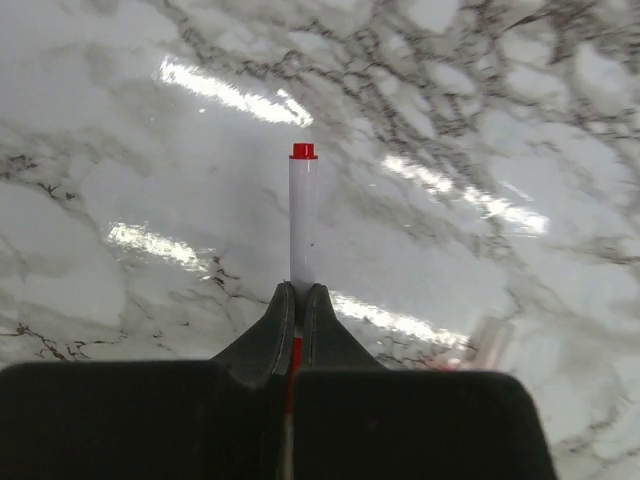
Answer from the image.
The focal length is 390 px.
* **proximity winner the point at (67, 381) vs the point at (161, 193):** point at (67, 381)
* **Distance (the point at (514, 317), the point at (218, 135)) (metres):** 0.174
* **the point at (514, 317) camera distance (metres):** 0.207
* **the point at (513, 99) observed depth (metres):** 0.179
